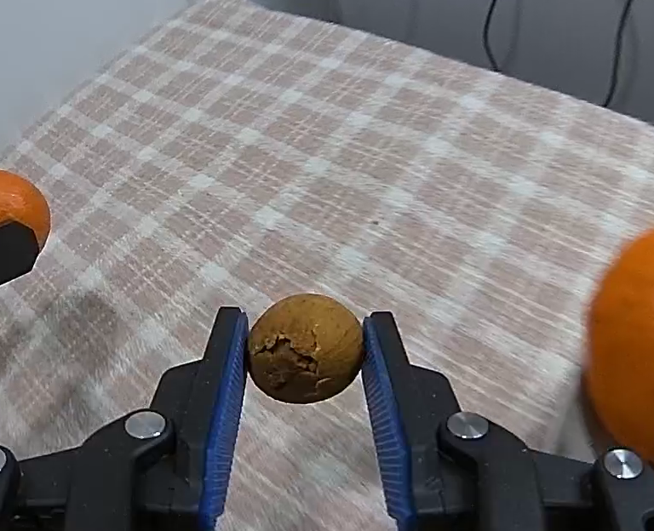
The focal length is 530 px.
Pixel (x=284, y=248) and pixel (x=377, y=349): which is further from the camera? Answer: pixel (x=284, y=248)
Which one is farther, camera-wise: pixel (x=113, y=8) or pixel (x=541, y=77)? Answer: pixel (x=541, y=77)
how far away is pixel (x=526, y=387) from the camera in this shot Answer: 184 mm
Is pixel (x=111, y=172) set back farther from the camera than pixel (x=118, y=302)? True or false? Answer: true
What is the distance between pixel (x=118, y=302) and pixel (x=541, y=77), measured point to point? Answer: 436 mm
Distance from pixel (x=284, y=248) to pixel (x=526, y=387)? Answer: 122 mm
